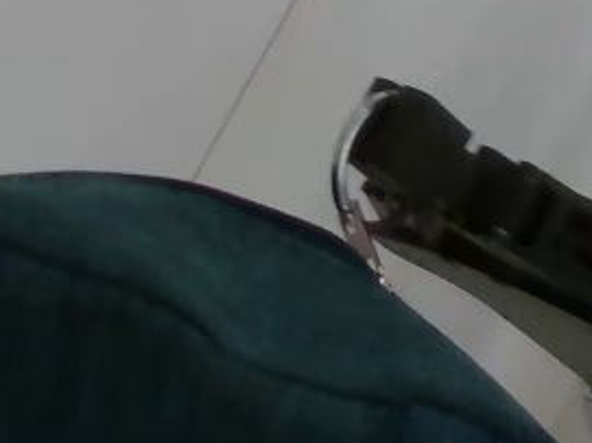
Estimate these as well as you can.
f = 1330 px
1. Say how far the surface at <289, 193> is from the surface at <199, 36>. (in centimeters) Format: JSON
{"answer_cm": 18.3}
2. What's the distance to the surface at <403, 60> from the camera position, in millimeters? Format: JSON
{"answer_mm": 872}
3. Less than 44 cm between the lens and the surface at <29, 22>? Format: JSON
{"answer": false}
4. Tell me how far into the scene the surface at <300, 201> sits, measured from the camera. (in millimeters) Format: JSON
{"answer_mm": 848}
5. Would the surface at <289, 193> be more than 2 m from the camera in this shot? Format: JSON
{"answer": false}
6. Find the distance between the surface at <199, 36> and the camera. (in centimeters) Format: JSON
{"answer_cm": 67.3}
